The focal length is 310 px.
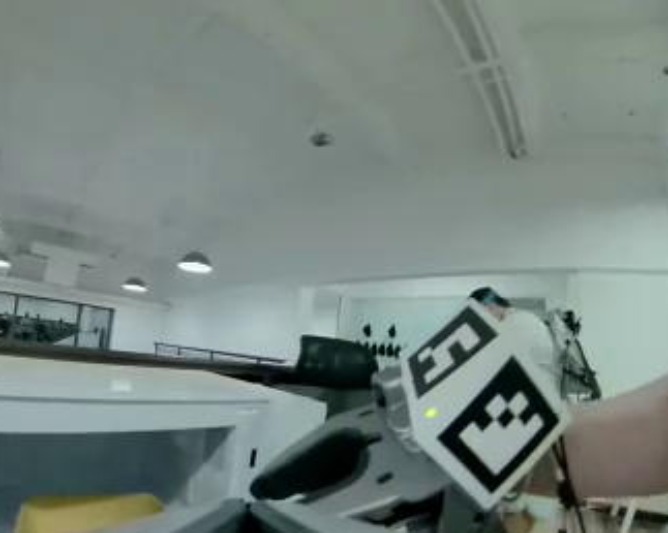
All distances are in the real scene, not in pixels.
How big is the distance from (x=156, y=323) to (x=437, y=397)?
21.587 feet

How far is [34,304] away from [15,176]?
259.0cm

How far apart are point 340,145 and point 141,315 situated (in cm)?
485.3

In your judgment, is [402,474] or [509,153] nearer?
[402,474]

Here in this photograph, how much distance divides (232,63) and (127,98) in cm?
112.8

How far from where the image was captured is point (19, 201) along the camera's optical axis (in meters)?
3.357

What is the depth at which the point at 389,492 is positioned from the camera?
143mm

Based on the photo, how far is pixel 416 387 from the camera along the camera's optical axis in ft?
0.551

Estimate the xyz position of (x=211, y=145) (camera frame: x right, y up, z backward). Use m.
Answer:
(-1.347, 1.475, -3.495)

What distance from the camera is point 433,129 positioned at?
3.398m

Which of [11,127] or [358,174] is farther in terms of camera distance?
[358,174]

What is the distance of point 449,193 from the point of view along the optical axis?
3675 millimetres

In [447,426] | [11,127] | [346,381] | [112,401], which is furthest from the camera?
[11,127]

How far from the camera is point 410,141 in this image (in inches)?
142.12

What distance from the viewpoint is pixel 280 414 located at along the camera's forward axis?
0.338 metres

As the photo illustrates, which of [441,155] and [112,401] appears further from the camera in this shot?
[441,155]

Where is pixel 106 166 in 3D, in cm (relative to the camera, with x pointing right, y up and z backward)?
(-278.0, 145.7, -337.3)

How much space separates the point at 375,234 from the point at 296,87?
6.192 ft

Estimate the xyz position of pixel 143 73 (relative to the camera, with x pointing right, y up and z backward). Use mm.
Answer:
(-1582, 1883, -2423)

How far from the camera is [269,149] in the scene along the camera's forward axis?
12.048 ft

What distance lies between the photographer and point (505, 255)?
128.44 inches

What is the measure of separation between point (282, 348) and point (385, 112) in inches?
133.01

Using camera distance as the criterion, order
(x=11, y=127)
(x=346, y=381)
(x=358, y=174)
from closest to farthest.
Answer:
(x=346, y=381) → (x=11, y=127) → (x=358, y=174)
